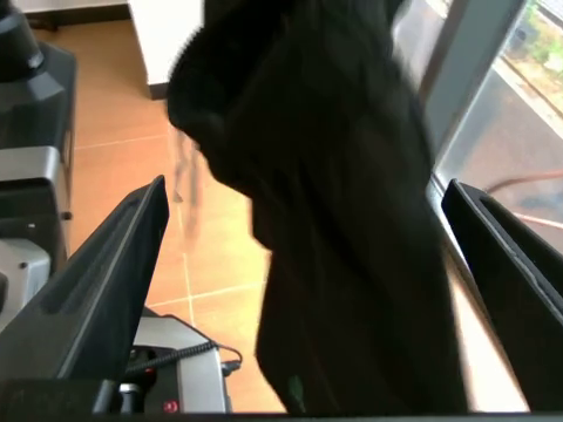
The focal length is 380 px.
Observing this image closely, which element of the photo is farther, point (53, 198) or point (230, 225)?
point (230, 225)

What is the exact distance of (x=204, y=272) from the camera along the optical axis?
1.358 m

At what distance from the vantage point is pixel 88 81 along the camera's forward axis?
193.7cm

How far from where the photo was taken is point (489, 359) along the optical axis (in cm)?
120.2

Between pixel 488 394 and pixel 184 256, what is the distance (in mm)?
1081

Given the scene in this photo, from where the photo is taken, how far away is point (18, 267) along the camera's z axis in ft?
1.183

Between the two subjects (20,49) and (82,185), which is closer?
(20,49)

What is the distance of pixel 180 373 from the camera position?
89.6cm

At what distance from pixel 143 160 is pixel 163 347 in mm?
926

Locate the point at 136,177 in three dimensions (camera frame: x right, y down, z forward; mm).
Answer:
(-595, -138, 1550)

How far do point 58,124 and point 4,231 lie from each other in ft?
0.442

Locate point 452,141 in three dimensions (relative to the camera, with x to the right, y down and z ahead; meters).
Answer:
(0.677, -0.278, 1.506)

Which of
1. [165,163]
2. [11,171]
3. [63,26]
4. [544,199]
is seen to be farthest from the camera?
[63,26]

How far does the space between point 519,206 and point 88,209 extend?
155.1cm

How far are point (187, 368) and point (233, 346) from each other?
0.320 metres

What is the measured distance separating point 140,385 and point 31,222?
636 millimetres

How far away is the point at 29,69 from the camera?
45.0 cm

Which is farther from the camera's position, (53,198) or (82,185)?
(82,185)

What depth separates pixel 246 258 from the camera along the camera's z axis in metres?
1.403

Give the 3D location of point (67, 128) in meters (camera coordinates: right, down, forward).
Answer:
(-0.261, -0.101, 0.456)

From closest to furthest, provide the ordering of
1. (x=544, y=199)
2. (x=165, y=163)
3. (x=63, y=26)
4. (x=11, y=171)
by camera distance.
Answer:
1. (x=11, y=171)
2. (x=544, y=199)
3. (x=165, y=163)
4. (x=63, y=26)

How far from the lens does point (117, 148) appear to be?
165.1 centimetres

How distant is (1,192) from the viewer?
401 millimetres
